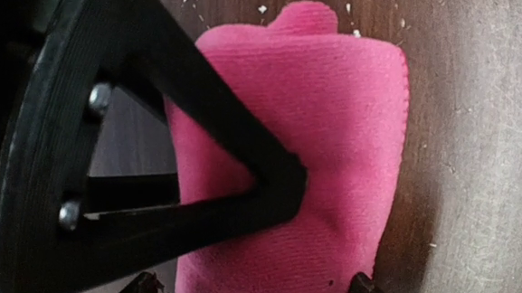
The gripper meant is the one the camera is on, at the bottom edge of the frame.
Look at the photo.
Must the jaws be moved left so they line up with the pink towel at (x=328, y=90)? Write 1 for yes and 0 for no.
0
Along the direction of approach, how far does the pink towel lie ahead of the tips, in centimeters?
1.5 centimetres forward.
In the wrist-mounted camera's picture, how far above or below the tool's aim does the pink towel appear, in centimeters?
That's 6.4 centimetres up, gripper frame.
